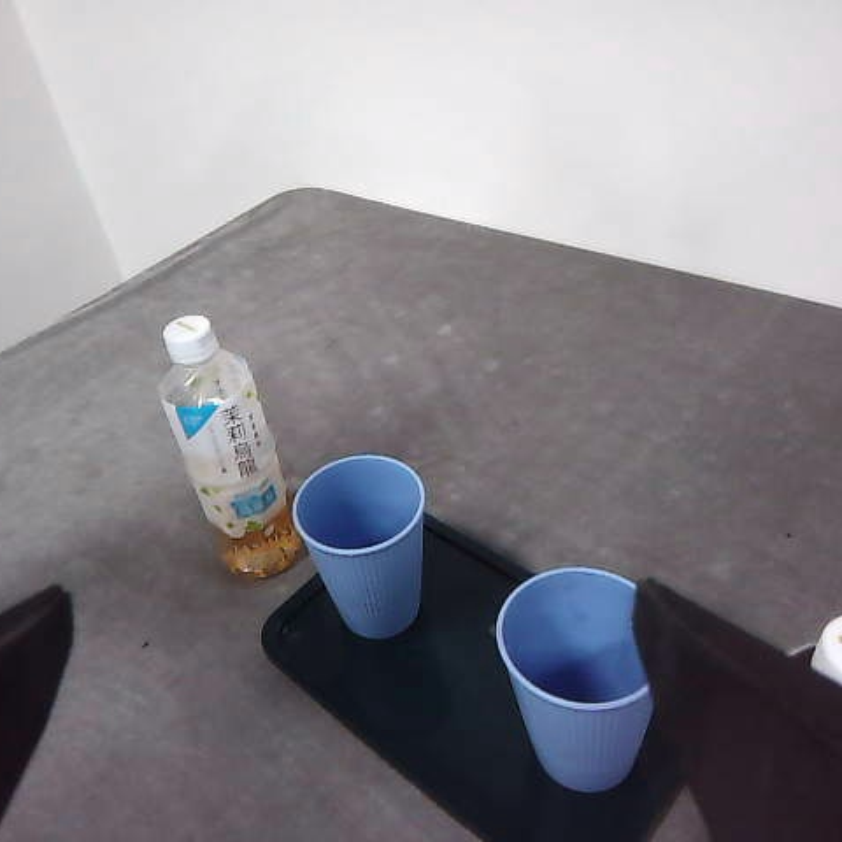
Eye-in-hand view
> If a robot misplaced the blue cup at (360, 507) onto the bottle at (207, 393)'s location, which direction in the image fixes it, right or left? Answer in JSON.
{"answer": "right"}
> Suppose the blue cup at (360, 507) slid a tiny bit left within the picture. Would its on-screen distance from the bottle at (207, 393) grow? Answer in JSON.
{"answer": "no"}
